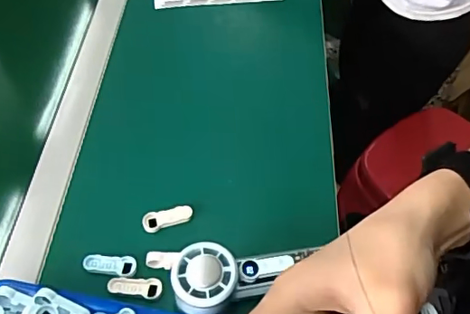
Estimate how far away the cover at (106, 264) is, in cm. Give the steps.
Edges: (81, 264), (136, 267)
Physical size: about 5.4 cm
Size in pixels = sqrt((136 - 81)^2 + (267 - 264)^2) = 55 px
Focal length: about 510 px
Depth = focal length * physical size / size in pixels = 510 * 5.4 / 55 = 50.1 cm
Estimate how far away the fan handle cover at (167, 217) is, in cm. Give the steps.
Edges: (142, 226), (193, 209)
Physical size: about 5.6 cm
Size in pixels = sqrt((193 - 142)^2 + (226 - 209)^2) = 54 px
Depth = focal length * physical size / size in pixels = 510 * 5.6 / 54 = 52.9 cm
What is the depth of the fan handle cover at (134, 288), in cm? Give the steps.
Edges: (106, 288), (162, 289)
Physical size: about 5.4 cm
Size in pixels = sqrt((162 - 106)^2 + (289 - 288)^2) = 56 px
Depth = focal length * physical size / size in pixels = 510 * 5.4 / 56 = 49.2 cm
